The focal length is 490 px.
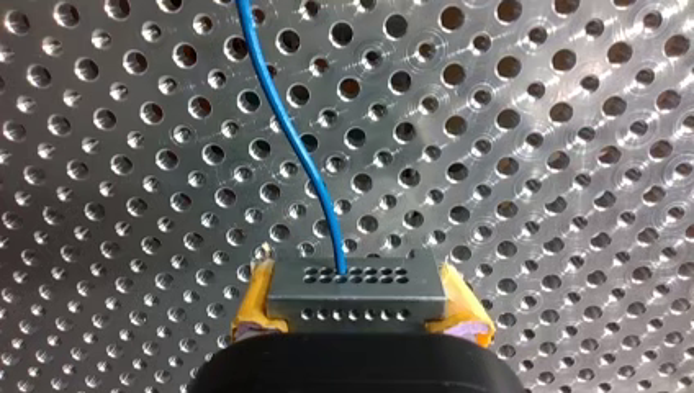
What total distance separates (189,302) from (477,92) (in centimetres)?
16.5

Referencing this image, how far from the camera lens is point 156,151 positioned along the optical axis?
8.14 inches

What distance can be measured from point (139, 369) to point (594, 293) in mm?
233

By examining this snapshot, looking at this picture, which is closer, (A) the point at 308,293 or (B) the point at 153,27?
(A) the point at 308,293

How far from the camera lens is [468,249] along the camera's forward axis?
22.4 cm

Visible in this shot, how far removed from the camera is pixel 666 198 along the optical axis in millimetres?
207

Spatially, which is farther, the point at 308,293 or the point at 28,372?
the point at 28,372

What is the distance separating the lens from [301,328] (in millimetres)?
117

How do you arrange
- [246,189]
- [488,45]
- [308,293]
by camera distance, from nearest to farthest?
1. [308,293]
2. [488,45]
3. [246,189]

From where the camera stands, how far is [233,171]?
0.209 m

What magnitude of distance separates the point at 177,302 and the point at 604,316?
8.13 inches

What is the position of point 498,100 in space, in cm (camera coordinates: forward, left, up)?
(19.1, -5.8, 4.2)

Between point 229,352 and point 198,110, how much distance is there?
14.1 cm

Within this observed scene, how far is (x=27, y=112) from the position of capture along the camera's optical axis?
20.1 cm

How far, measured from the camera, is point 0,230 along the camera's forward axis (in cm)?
22.7

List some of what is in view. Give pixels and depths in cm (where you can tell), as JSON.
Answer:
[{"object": "blue cable", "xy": [287, 131]}, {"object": "grey connector", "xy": [357, 293], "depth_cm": 11.5}]

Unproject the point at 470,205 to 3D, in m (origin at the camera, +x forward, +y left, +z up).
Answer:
(0.212, -0.052, 0.002)

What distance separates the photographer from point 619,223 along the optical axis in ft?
0.700
